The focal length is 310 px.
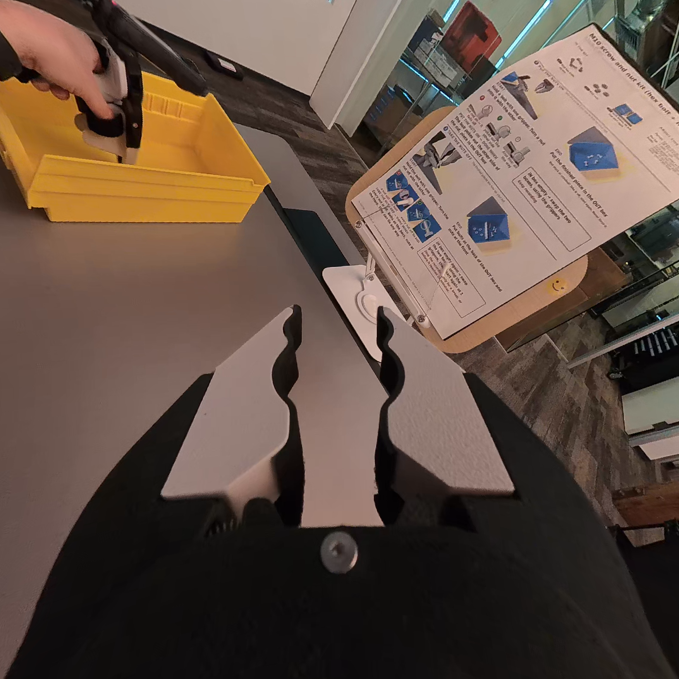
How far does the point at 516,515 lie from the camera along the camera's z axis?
0.192ft

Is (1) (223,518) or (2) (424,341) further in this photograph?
(2) (424,341)

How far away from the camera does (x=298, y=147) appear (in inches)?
100.33

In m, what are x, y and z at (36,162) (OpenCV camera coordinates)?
(-0.390, -0.229, 0.406)

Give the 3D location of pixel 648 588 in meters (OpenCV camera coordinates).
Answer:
(0.620, 0.495, 0.620)

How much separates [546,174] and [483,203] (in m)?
0.08

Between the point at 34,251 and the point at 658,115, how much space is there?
795mm

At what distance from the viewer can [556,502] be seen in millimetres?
60

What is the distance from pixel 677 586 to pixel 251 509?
38.23 inches

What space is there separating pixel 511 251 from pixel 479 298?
76mm

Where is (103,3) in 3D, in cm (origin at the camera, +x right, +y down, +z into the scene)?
(-24.4, -35.0, 32.2)

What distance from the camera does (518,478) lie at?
0.211 ft

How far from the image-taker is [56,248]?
14.57 inches

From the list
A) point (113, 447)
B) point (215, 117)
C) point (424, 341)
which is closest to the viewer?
point (424, 341)

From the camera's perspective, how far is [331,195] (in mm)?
2431

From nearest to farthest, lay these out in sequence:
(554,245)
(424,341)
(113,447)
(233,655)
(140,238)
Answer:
(233,655) → (424,341) → (113,447) → (554,245) → (140,238)

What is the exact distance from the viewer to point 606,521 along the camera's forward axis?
2.15 metres

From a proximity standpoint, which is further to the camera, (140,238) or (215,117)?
(215,117)

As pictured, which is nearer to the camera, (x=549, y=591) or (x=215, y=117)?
(x=549, y=591)

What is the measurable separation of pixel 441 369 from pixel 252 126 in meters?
2.80

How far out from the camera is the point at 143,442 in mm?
73

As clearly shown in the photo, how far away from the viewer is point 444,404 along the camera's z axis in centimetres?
8.2
